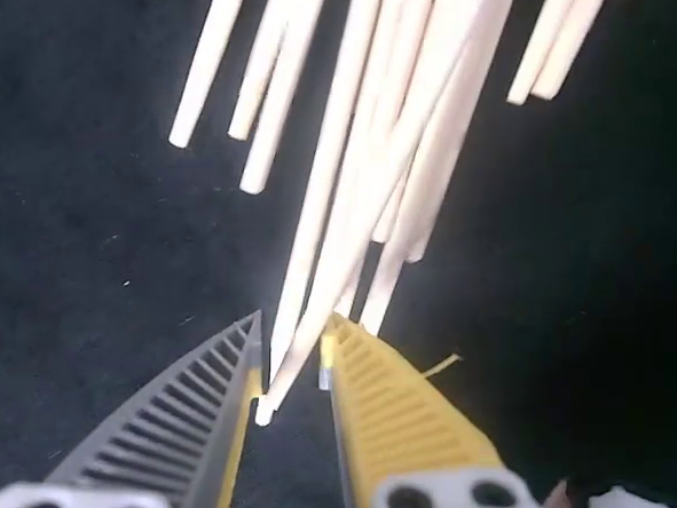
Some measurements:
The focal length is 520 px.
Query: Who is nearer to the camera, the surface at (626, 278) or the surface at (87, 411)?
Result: the surface at (626, 278)
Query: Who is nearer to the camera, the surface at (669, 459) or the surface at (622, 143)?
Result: the surface at (622, 143)
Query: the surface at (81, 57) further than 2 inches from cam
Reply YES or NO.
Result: YES
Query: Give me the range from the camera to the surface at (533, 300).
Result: 5.8 inches
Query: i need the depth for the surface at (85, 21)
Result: 5.2 inches
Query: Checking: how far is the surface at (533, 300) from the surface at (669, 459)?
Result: 2.6 inches
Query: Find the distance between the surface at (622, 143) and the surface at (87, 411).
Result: 6.9 inches
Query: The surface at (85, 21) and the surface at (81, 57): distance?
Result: 0.4 inches
